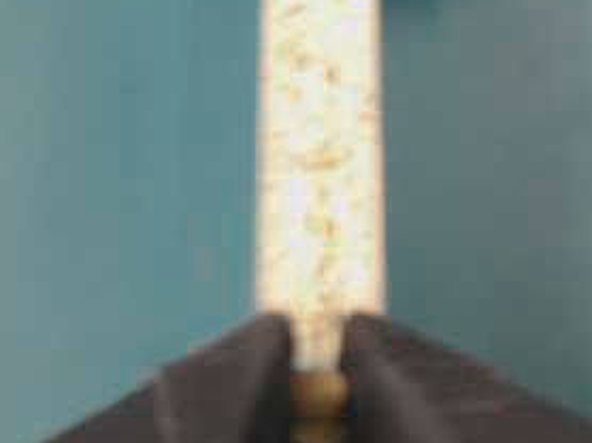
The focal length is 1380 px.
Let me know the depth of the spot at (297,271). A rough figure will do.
15 centimetres.

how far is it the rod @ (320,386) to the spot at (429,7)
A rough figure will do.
6 centimetres.

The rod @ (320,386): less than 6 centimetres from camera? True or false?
False.

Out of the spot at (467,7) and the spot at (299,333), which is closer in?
The spot at (299,333).

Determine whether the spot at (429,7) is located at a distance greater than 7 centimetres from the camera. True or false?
True.

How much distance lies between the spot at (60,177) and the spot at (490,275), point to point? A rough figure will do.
5 centimetres.

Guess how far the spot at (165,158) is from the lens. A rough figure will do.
17 centimetres.

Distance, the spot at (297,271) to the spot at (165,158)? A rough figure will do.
3 centimetres.

